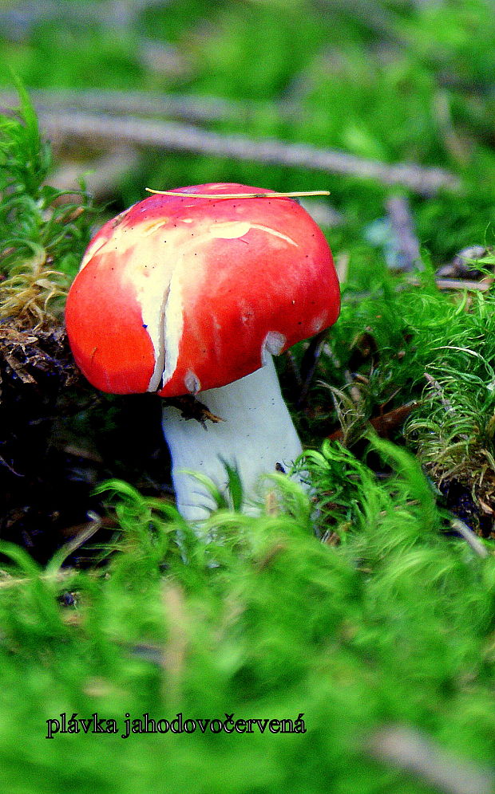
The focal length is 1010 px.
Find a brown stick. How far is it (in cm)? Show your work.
Location: (241, 150)
Edge pixels: (40, 118), (458, 185)
Apparent size = sqrt((458 - 40)^2 + (185 - 118)^2) = 423 px
Actual size ≈ 13.0 cm
Depth = focal length * actual size / apparent size = 1010 * 13.0 / 423 = 31.0 cm
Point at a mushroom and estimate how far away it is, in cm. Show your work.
Location: (204, 322)
Edge pixels: (197, 186), (207, 513)
Apparent size = sqrt((207 - 197)^2 + (513 - 186)^2) = 327 px
Actual size ≈ 5.3 cm
Depth = focal length * actual size / apparent size = 1010 * 5.3 / 327 = 16.4 cm
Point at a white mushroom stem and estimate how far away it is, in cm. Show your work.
Location: (231, 441)
Edge pixels: (177, 506), (279, 387)
Apparent size = sqrt((279 - 177)^2 + (506 - 387)^2) = 157 px
Actual size ≈ 2.8 cm
Depth = focal length * actual size / apparent size = 1010 * 2.8 / 157 = 18.0 cm
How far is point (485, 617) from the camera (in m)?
0.14
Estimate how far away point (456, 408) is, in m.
0.17
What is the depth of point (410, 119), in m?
0.32
